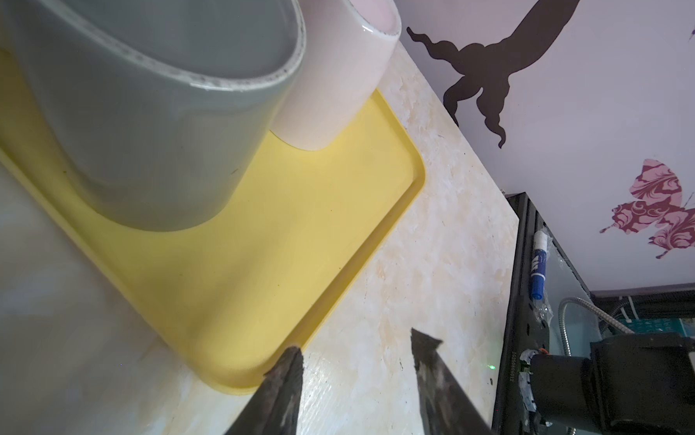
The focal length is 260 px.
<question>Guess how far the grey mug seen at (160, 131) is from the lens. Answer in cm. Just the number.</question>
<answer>7.9</answer>
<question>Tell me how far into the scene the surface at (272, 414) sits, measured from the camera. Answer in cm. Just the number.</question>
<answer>6.4</answer>
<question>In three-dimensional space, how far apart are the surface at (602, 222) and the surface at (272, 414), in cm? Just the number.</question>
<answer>61.4</answer>
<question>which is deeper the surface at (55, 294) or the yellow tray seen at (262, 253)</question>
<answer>yellow tray seen at (262, 253)</answer>
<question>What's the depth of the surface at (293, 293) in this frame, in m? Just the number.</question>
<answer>0.182</answer>
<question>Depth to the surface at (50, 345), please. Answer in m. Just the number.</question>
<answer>0.118</answer>
